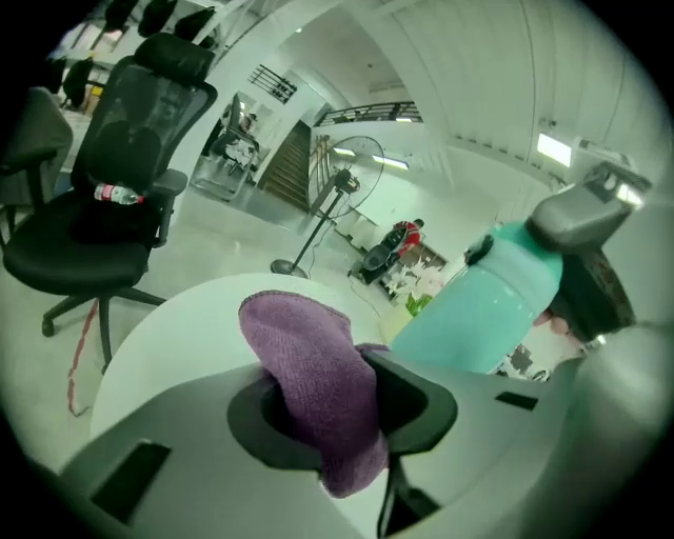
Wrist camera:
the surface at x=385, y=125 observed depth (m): 2.71
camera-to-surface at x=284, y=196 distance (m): 3.43
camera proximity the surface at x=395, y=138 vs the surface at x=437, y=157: surface at x=437, y=157
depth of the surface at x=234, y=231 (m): 1.45
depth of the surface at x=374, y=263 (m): 2.94
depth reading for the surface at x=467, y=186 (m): 2.58
